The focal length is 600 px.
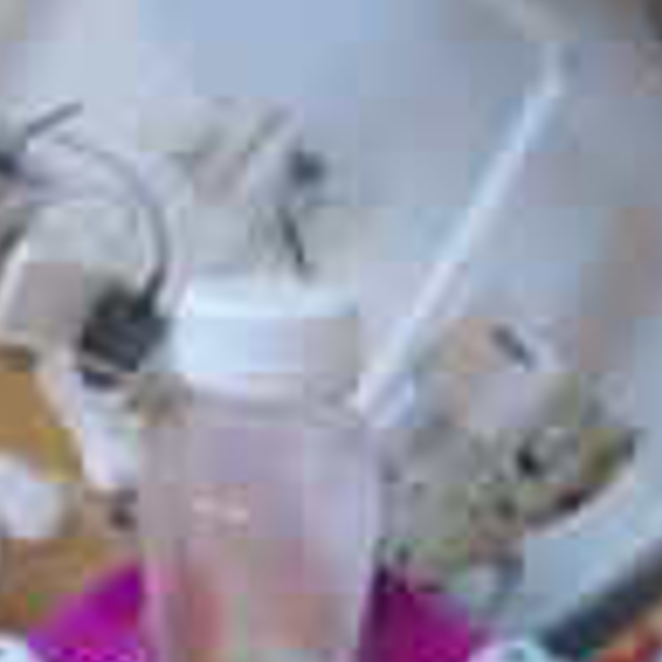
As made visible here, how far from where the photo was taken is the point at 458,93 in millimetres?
400

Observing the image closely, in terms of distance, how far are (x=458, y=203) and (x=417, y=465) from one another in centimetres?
20.6

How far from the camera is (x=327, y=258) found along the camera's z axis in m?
0.444

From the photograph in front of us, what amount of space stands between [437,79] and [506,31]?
0.065 meters

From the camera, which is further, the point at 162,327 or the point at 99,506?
the point at 162,327

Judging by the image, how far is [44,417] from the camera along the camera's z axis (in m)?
0.371

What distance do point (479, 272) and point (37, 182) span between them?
311 mm

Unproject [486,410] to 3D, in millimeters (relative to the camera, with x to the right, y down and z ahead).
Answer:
(111, 56, 416)

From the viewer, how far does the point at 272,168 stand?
1.395ft

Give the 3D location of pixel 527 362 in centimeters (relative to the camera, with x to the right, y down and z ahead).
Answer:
(13.7, 2.2, 40.3)

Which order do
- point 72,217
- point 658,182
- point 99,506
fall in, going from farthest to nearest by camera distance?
point 72,217 > point 658,182 > point 99,506

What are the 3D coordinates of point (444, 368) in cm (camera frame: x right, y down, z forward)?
(7.9, 2.6, 41.1)

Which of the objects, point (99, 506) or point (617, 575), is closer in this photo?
point (99, 506)

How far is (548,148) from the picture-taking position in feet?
1.325

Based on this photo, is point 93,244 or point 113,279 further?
point 93,244

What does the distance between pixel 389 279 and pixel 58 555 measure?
0.293 metres

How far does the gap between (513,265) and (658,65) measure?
0.198 m

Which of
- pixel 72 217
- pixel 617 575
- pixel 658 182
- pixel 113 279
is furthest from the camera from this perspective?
pixel 617 575

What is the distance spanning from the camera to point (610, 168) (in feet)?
1.321

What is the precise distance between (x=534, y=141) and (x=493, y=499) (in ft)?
0.686

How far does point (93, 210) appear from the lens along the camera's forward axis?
1.458ft

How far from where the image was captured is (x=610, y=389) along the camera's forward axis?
451 millimetres

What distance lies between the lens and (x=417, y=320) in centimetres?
37.1
